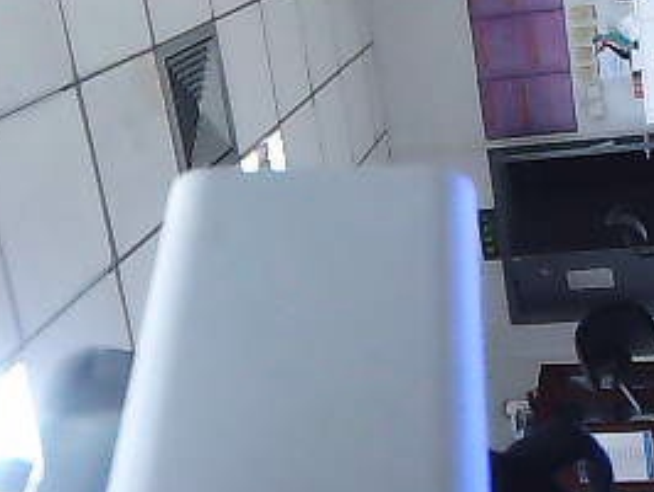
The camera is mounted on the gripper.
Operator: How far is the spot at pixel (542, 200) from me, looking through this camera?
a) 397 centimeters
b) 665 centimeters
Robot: b)
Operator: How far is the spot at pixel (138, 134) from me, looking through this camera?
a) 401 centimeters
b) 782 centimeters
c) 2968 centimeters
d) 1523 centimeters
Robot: a)
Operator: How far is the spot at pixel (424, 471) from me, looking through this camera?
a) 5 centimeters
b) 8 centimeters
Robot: b)
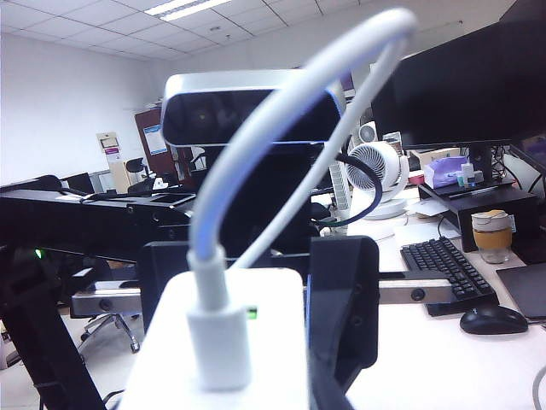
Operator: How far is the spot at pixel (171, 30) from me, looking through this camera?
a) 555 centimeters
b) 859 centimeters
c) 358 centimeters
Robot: a)
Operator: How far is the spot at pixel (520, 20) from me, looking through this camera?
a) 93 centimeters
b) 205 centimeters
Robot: a)
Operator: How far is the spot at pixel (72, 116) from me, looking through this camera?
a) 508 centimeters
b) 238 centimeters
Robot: a)
